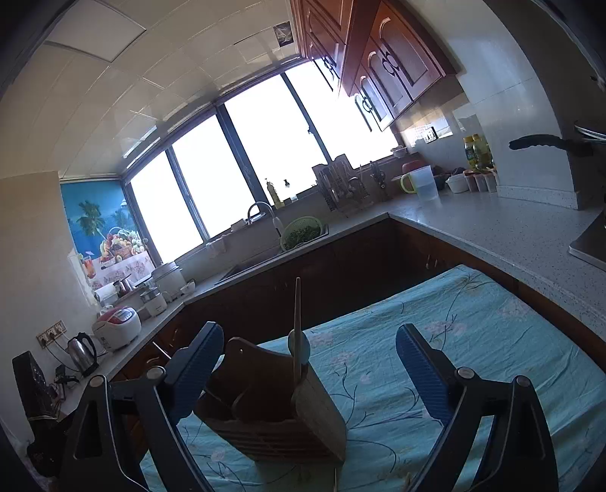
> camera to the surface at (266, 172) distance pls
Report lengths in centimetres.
About 188.5 cm
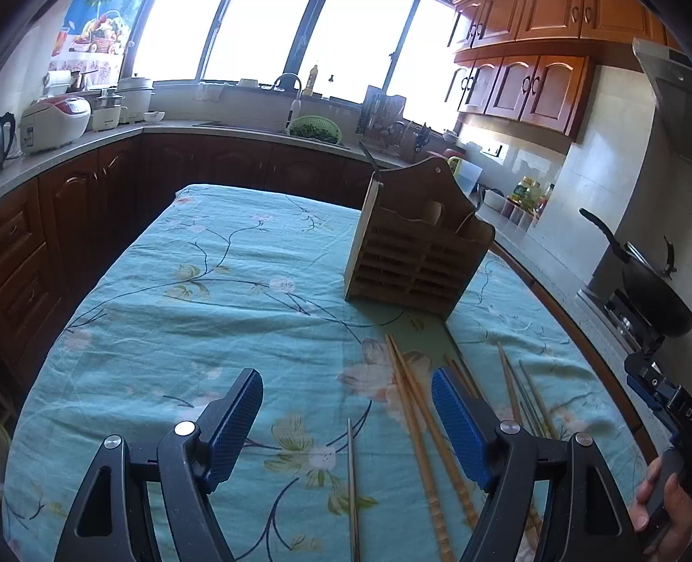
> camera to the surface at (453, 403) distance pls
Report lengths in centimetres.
About 8.7 cm
